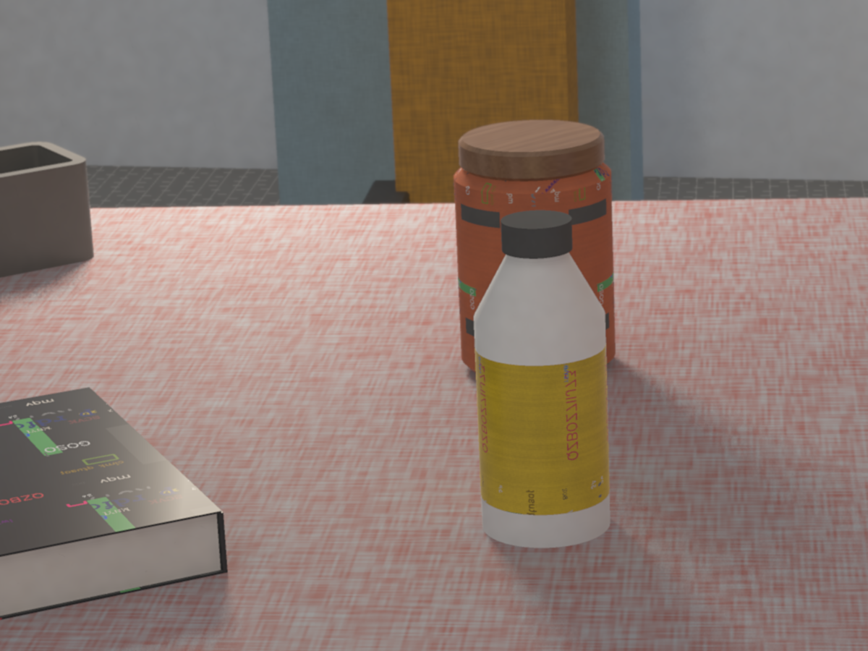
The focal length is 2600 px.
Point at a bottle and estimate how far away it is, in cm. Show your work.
Pixel: (542, 391)
Opposite edges: (536, 210), (546, 547)
Apparent size = sqrt((546 - 536)^2 + (547 - 210)^2) = 337 px
Real size: about 14.4 cm
Distance from the camera = focal length * real size / apparent size = 2600 * 14.4 / 337 = 111.1 cm
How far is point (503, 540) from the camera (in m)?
1.118
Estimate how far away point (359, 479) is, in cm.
119.9
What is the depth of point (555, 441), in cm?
109.7
